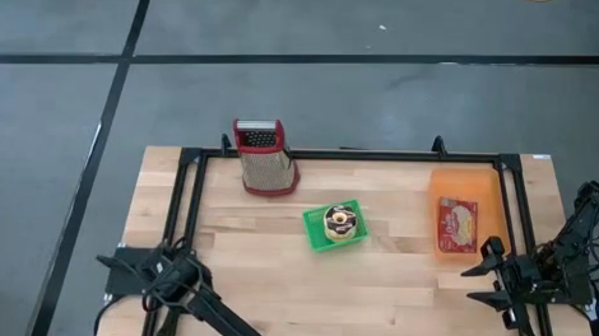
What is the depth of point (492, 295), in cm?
80.7
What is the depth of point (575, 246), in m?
0.78
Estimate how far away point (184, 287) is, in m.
0.69
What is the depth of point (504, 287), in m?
0.83
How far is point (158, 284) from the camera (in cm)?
68.2
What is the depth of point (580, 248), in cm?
78.0
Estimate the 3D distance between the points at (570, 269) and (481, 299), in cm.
17.3
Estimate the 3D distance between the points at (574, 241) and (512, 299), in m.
0.20
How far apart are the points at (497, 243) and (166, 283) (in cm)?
64.6
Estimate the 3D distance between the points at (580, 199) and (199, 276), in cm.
90.3
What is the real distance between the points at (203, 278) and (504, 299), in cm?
56.6
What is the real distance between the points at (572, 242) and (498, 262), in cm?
18.0
